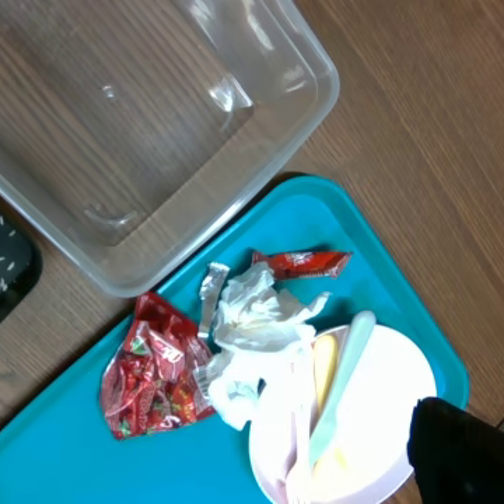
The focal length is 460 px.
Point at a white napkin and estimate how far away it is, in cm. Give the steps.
Position in the image: (261, 335)
Edges: (220, 415), (278, 293)
Size in the image = sqrt((278 - 220)^2 + (415 - 293)^2) = 135 px
True size: about 10.2 cm
Distance from the camera = focal length * true size / size in the image = 460 * 10.2 / 135 = 34.8 cm
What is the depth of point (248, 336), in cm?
33.2
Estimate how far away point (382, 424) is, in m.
0.423
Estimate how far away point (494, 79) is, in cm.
40.9
